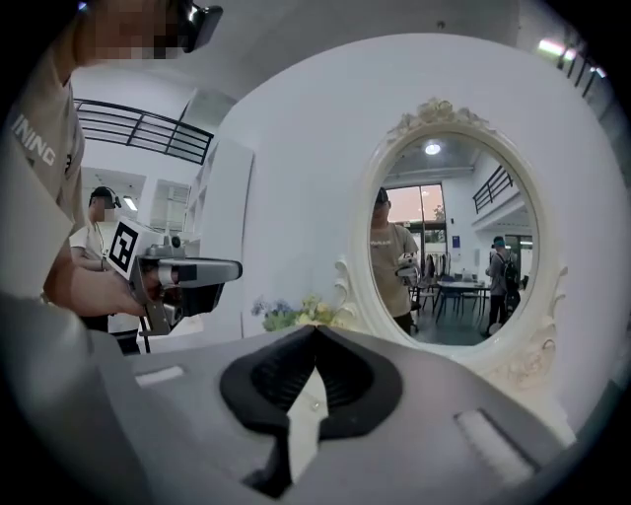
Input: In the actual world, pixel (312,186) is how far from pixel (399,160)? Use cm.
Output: They're about 32.5cm apart.
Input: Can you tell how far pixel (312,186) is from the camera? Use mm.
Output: Roughly 557mm.
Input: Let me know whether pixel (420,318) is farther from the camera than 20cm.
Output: yes
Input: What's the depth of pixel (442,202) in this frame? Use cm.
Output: Approximately 33.8cm.
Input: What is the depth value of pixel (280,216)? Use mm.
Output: Roughly 668mm.
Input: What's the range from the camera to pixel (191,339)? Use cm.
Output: Roughly 64.0cm.
